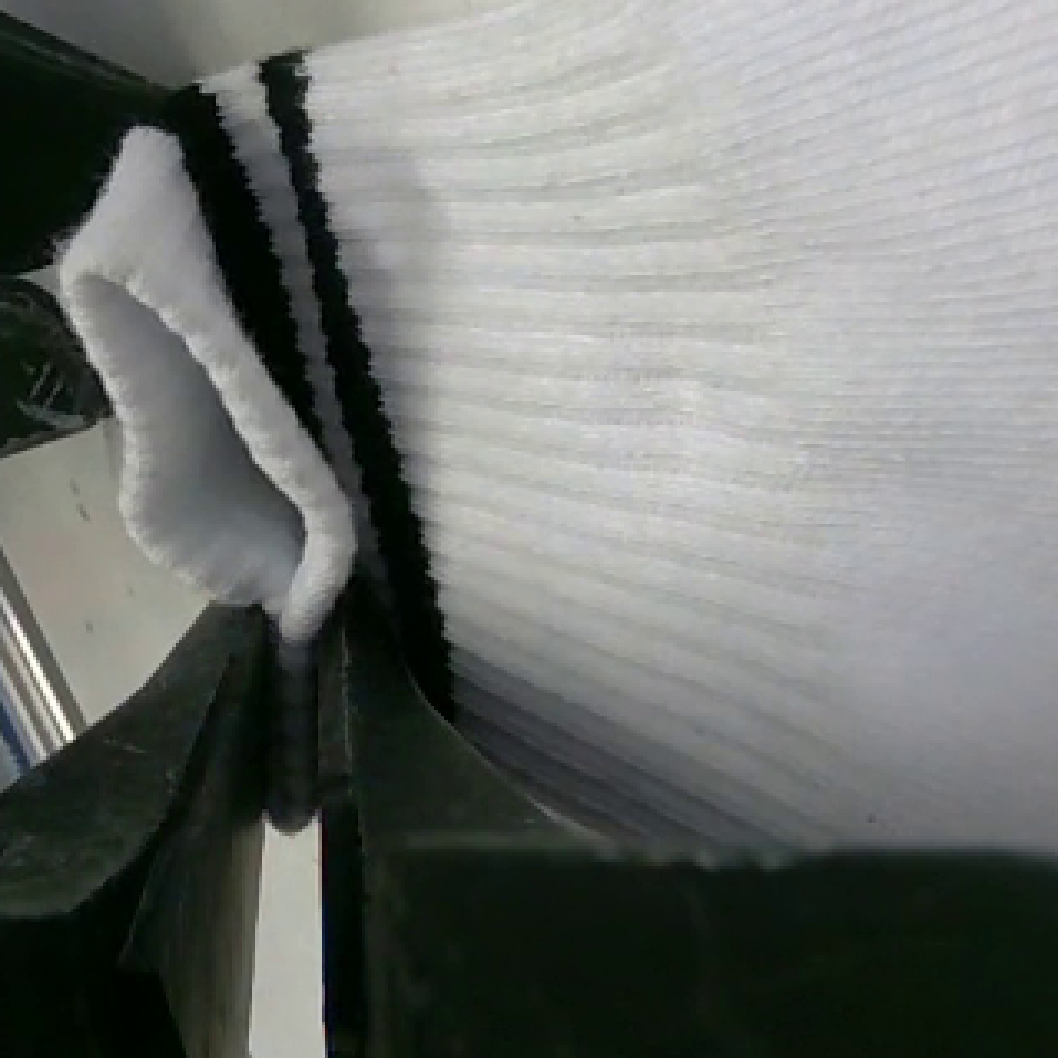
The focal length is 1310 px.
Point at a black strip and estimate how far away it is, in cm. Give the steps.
Position in the image: (237, 227)
Endpoints: (185, 92), (315, 443)
Span in the image = √((315 − 185)² + (443 − 92)²) = 374 px
Real span ≈ 3.9 cm
Depth = focal length × real span ÷ span in the image = 1310 × 3.9 ÷ 374 = 13.7 cm
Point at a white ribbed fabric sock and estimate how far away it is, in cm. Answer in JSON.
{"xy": [810, 336], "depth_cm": 8.1}
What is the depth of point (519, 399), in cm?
10.7
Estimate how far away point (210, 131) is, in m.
0.133
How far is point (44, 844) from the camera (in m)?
0.073
